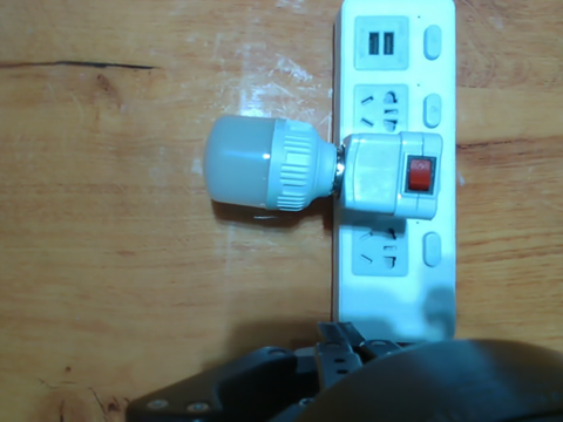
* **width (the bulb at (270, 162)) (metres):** 0.046
